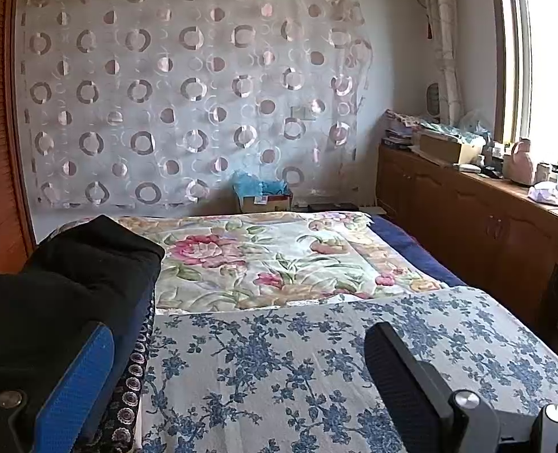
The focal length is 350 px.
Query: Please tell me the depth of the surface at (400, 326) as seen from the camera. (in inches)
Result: 16.9 inches.
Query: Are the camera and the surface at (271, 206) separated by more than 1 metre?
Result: yes
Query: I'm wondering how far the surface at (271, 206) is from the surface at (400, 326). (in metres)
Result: roughly 1.527 metres
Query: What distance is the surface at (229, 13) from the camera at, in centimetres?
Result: The depth is 174.1 centimetres.
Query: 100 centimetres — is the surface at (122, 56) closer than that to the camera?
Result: no
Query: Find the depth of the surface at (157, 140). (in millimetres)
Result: 1884 millimetres, roughly.
